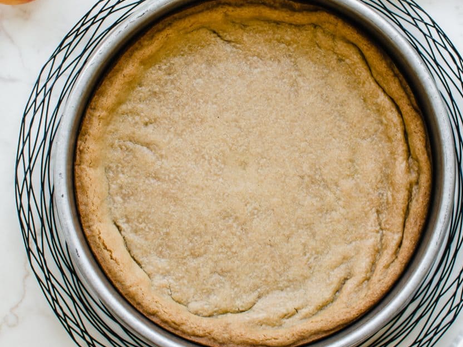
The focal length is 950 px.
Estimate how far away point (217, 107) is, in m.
0.63
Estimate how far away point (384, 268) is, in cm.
60.8
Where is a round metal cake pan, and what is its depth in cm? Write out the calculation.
Location: (403, 65)
Edges: (79, 273), (429, 74)
Size in pixels = √((429 - 79)² + (273 - 74)²) = 403 px
Real size ≈ 25.0 cm
Depth = focal length · real size / size in pixels = 950 · 25.0 / 403 = 58.9 cm
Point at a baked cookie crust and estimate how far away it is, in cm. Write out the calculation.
Location: (252, 174)
Edges: (74, 176), (431, 169)
Size in pixels = √((431 - 74)² + (176 - 169)²) = 357 px
Real size ≈ 23.4 cm
Depth = focal length · real size / size in pixels = 950 · 23.4 / 357 = 62.3 cm
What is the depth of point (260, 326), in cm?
60.9
